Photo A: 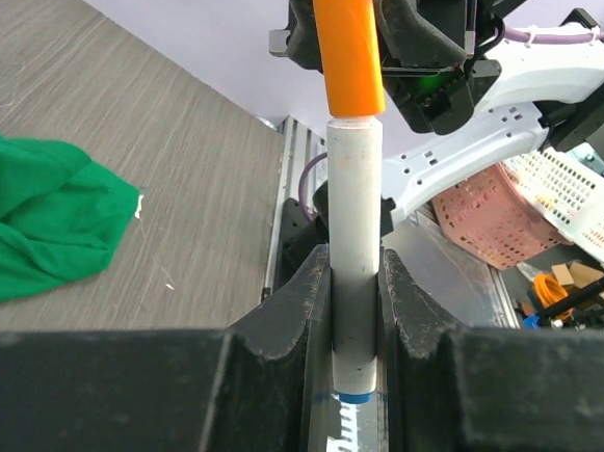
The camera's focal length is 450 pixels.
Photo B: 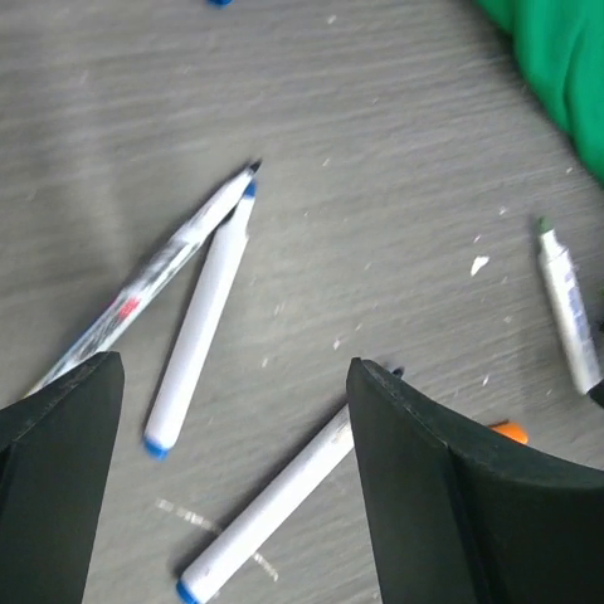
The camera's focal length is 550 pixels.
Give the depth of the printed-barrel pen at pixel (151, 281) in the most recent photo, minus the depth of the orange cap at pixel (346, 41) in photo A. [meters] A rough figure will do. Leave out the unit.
0.11

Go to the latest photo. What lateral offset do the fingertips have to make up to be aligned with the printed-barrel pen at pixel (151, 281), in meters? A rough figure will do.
0.03 to the left

